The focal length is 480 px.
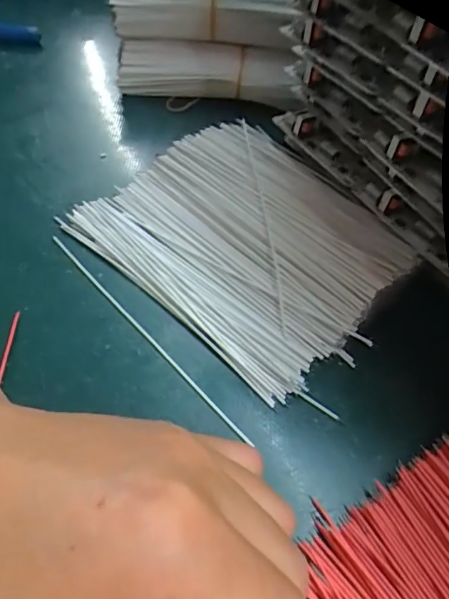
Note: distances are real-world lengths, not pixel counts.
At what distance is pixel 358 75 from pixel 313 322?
0.117m

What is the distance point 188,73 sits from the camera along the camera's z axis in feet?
0.985

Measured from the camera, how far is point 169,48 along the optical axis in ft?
0.984

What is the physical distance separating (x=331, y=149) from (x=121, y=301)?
14.2cm

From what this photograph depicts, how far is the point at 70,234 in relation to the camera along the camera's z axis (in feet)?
0.791

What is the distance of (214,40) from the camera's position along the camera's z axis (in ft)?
0.956

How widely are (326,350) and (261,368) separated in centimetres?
3.1

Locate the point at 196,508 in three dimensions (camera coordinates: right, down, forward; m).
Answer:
(-0.006, 0.045, 0.103)

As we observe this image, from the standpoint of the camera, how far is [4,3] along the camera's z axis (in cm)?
36.1

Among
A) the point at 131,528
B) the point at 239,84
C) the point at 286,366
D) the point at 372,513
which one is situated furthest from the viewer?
the point at 239,84

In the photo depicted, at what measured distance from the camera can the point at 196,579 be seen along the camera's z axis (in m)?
0.099

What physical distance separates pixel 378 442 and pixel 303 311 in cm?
6.4

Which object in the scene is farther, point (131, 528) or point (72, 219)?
point (72, 219)

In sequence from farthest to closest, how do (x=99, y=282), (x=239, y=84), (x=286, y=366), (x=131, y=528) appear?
(x=239, y=84) → (x=99, y=282) → (x=286, y=366) → (x=131, y=528)

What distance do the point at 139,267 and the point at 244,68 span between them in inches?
5.87

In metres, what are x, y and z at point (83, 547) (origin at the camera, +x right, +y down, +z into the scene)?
(-0.028, 0.050, 0.096)

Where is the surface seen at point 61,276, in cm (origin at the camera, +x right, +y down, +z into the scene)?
(-7.7, -1.1, 22.5)

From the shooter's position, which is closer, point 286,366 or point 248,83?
point 286,366

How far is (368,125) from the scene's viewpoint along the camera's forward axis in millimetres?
239

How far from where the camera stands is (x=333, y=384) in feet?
0.663

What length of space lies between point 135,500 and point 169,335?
11.3cm

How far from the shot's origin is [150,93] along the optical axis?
310 millimetres
